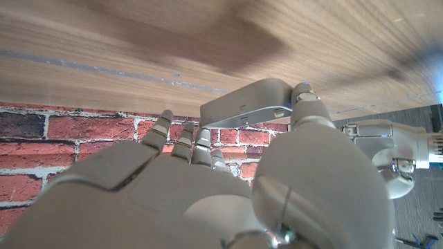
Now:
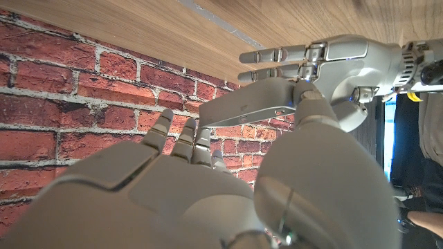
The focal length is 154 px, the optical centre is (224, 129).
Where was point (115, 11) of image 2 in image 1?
[149, 99]
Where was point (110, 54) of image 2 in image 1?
[145, 122]
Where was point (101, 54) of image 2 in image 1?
[138, 124]
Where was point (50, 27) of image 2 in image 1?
[102, 111]
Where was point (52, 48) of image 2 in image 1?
[104, 127]
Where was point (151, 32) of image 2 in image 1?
[177, 104]
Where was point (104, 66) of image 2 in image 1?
[140, 133]
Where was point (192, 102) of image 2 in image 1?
[217, 149]
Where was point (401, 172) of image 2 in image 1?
out of view
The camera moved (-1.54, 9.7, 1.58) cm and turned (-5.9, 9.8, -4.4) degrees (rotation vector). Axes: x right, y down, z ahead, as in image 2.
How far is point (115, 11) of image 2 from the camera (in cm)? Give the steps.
Match in image 1: (149, 99)
Lens distortion: small, but non-square pixels can throw off triangulation
Estimated depth: about 30.0 cm
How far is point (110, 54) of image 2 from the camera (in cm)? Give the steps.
Match in image 1: (145, 122)
Lens distortion: small, but non-square pixels can throw off triangulation
Estimated depth: about 41.3 cm
